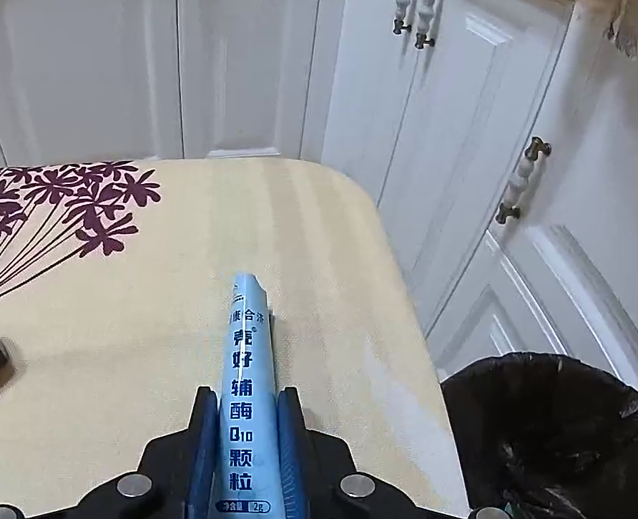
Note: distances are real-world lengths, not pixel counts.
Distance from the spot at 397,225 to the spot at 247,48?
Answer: 0.491 m
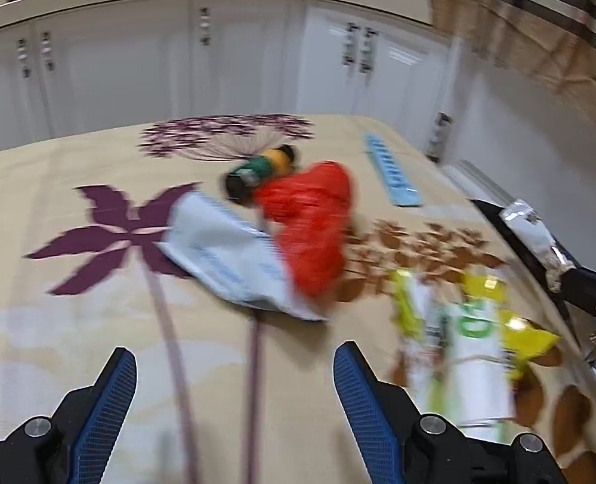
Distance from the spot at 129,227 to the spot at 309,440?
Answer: 0.171 m
